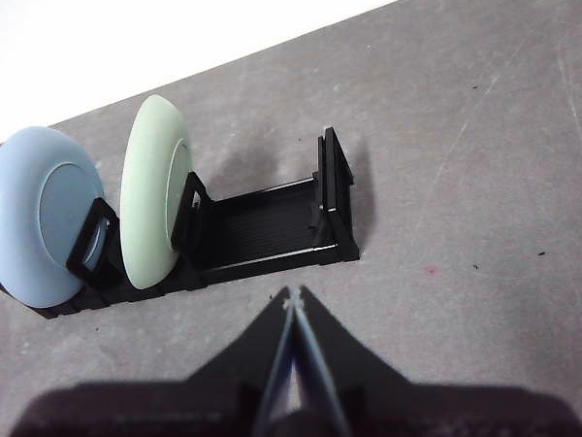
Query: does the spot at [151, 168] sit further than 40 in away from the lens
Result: No.
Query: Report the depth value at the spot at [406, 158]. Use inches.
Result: 19.5 in.
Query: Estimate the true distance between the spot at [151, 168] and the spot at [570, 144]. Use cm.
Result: 39.5 cm.
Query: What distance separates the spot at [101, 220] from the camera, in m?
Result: 0.540 m.
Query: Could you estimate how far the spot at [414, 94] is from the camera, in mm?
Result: 560 mm.
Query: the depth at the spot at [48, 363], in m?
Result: 0.500 m.
